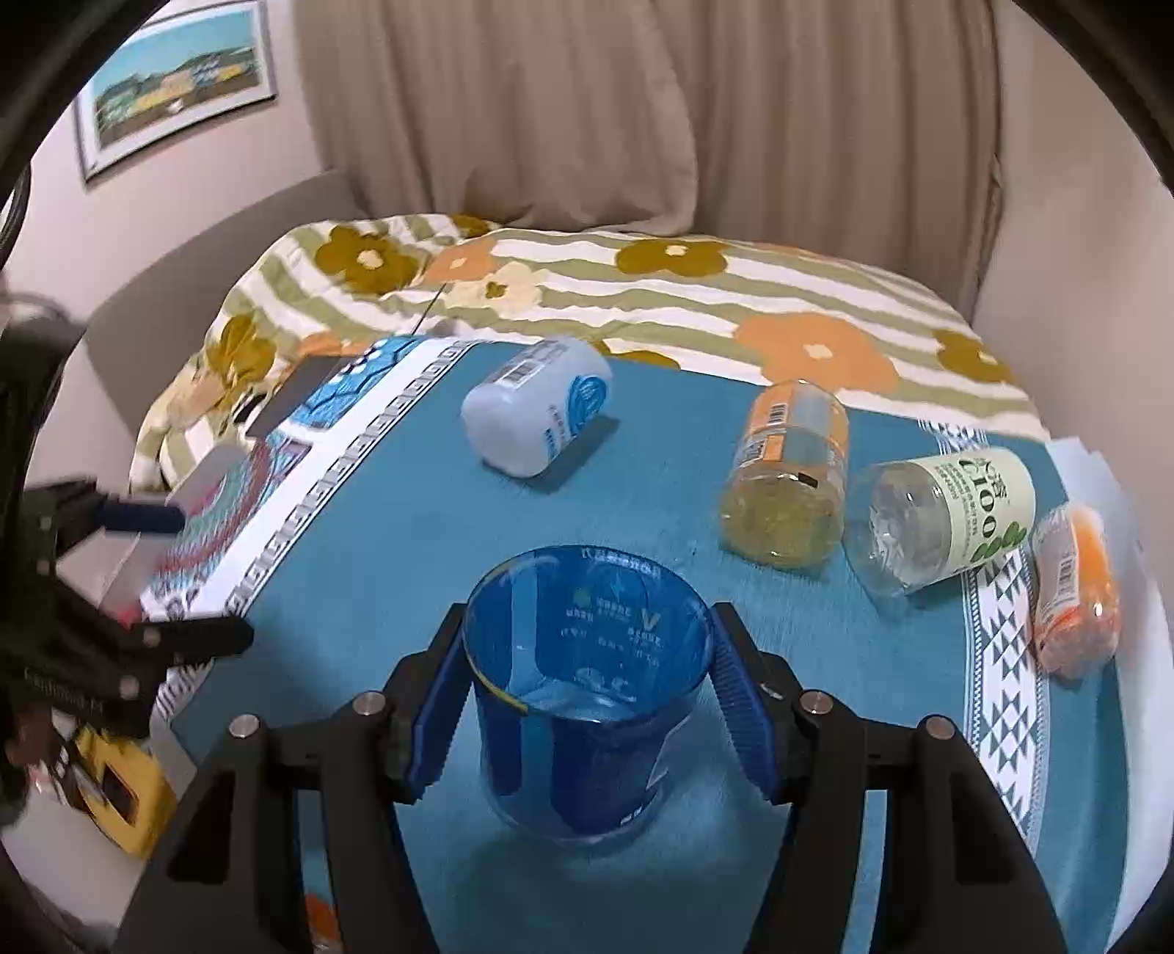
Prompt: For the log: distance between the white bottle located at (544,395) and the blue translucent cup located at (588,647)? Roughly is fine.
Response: The distance is about 14 cm.

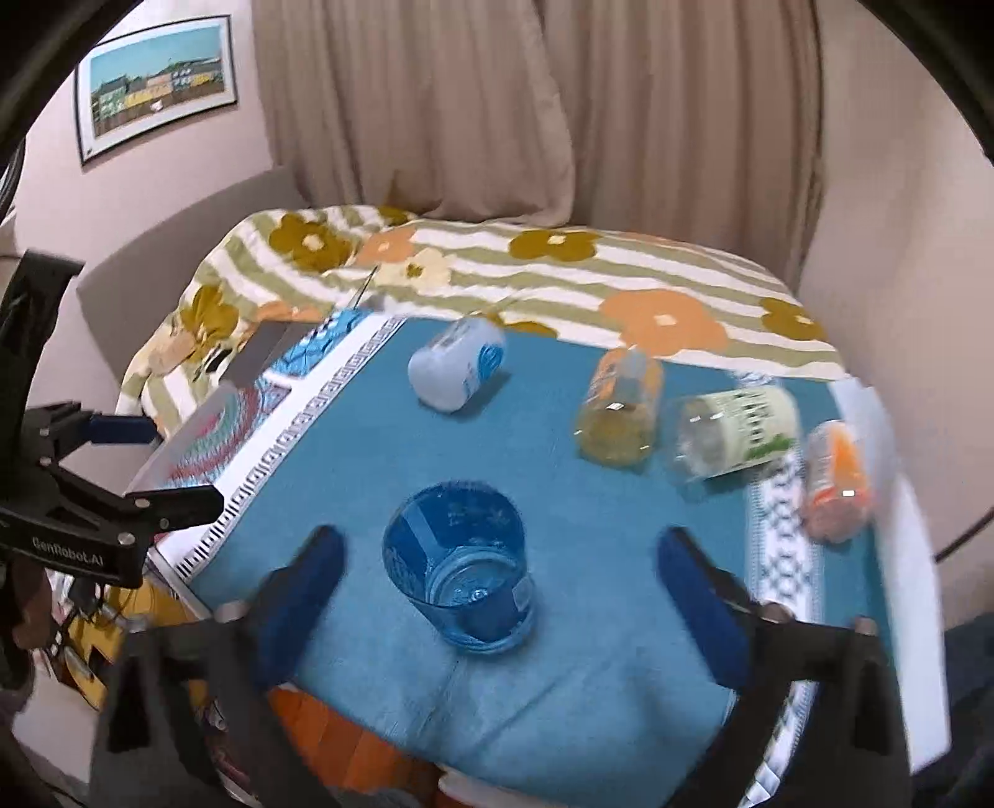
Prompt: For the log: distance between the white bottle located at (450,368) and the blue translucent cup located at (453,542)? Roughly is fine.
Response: The distance is about 15 cm.

